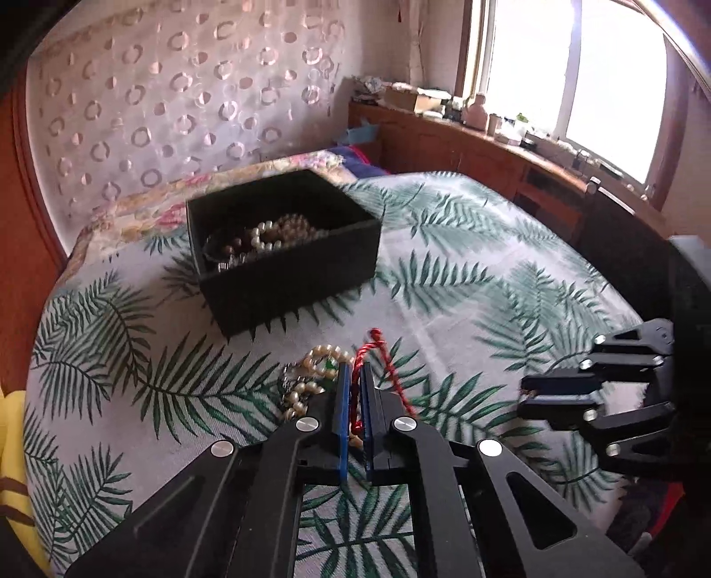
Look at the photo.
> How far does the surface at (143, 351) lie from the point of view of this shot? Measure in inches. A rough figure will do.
6 inches
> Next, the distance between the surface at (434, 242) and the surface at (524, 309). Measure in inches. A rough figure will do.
5 inches
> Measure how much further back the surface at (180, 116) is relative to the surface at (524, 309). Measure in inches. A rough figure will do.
40 inches
